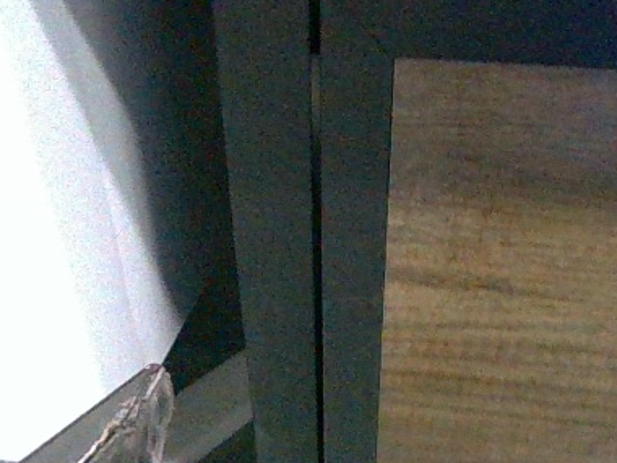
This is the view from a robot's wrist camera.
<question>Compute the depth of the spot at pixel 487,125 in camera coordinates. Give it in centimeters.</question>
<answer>22.7</answer>
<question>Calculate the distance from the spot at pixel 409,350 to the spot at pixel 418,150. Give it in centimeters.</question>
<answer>10.1</answer>
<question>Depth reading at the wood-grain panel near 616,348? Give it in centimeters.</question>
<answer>27.1</answer>
